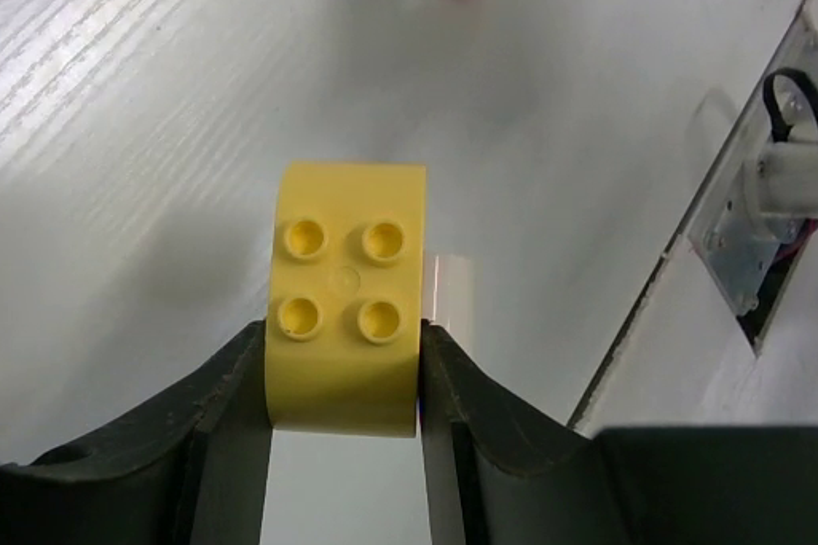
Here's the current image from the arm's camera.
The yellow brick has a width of 3cm.
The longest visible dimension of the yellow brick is 6cm.
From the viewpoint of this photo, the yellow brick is 13cm away.
